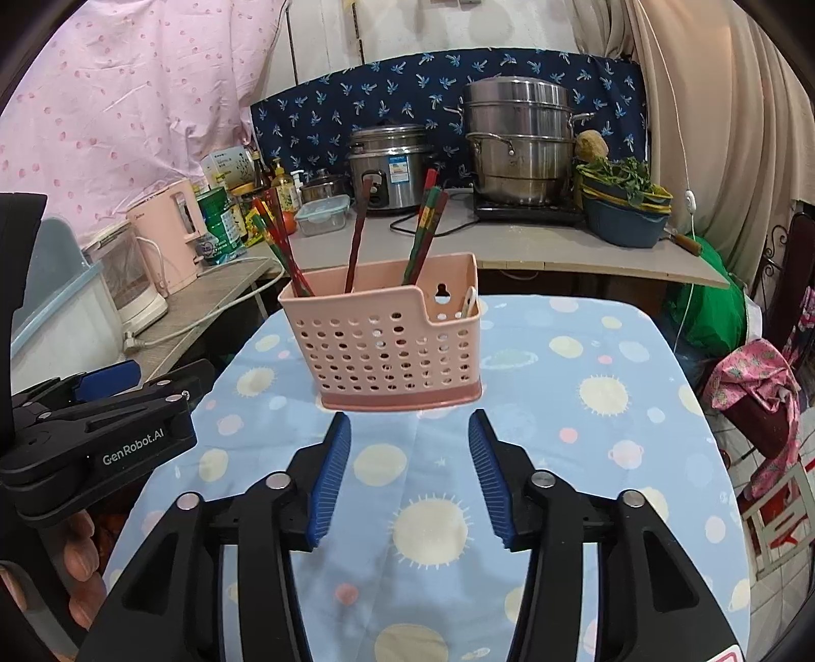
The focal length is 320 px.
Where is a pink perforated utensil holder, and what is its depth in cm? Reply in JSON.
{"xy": [388, 346], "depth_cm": 29.1}
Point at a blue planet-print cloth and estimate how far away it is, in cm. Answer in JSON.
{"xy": [411, 575], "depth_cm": 19.8}
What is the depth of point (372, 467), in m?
0.28
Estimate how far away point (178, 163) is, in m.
0.67
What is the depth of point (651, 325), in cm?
39.5
